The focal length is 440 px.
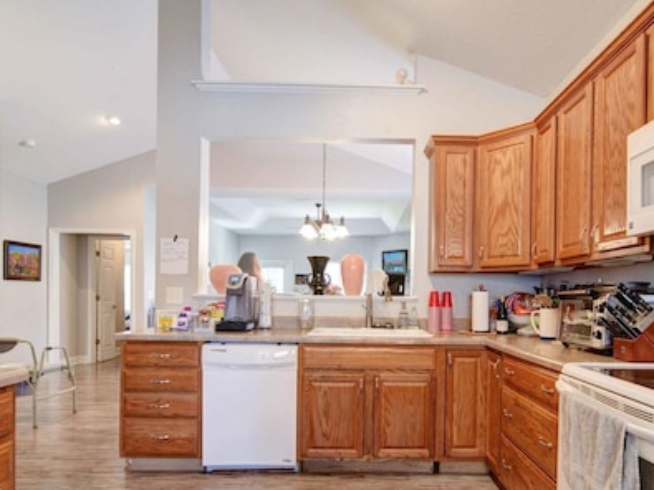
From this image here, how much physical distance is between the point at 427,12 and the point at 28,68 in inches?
155

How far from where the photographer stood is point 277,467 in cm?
259

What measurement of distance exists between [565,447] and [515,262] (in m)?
1.55

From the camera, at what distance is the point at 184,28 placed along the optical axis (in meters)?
3.54

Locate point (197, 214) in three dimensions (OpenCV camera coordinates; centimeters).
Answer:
(-91, -19, 328)

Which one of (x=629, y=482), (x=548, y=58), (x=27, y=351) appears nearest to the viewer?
(x=629, y=482)

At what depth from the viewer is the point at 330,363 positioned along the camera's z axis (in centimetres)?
259

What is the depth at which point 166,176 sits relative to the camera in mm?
3331

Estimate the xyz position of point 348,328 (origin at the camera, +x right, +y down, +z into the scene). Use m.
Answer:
(0.17, 0.64, 3.19)

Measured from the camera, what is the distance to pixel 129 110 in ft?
18.5

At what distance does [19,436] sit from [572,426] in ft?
12.9

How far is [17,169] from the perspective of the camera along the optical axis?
615cm

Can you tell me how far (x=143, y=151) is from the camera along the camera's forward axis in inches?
264

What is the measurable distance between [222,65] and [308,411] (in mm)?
4168

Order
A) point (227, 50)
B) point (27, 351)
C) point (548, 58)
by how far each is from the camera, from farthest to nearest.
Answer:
point (27, 351) > point (227, 50) > point (548, 58)

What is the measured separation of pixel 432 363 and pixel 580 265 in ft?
3.35

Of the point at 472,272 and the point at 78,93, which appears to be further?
the point at 78,93

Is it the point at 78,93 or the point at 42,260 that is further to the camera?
the point at 42,260

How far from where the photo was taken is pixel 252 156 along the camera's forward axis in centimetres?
637

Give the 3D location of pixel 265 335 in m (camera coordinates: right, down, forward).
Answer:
(-0.37, 0.59, 2.75)

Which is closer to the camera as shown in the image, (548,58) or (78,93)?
(548,58)

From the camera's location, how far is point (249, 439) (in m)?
2.59

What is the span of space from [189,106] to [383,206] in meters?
5.47
